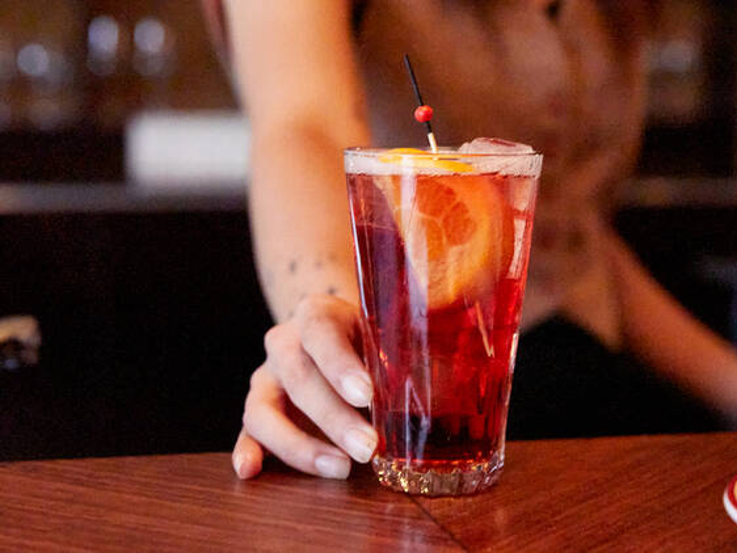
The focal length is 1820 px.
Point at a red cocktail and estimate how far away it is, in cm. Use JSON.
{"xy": [442, 307], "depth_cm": 74.7}
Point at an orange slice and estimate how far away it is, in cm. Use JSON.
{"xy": [451, 232], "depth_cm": 74.1}
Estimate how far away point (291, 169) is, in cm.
103.0
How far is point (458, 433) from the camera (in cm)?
76.1
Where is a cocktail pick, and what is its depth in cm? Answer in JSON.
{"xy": [422, 108], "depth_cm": 79.0}
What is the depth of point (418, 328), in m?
0.752
